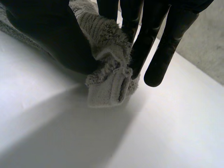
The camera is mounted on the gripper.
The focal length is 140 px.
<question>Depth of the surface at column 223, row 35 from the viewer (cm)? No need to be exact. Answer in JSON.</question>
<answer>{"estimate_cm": 53}</answer>
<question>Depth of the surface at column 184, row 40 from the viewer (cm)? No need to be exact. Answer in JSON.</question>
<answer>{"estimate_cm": 60}</answer>
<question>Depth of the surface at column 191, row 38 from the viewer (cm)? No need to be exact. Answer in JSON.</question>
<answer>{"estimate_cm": 58}</answer>
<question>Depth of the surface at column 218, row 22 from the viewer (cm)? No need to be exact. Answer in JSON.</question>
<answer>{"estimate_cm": 52}</answer>
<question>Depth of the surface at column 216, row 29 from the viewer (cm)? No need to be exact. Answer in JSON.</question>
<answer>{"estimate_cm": 53}</answer>
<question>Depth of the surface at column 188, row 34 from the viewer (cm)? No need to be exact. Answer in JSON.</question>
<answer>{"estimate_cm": 59}</answer>
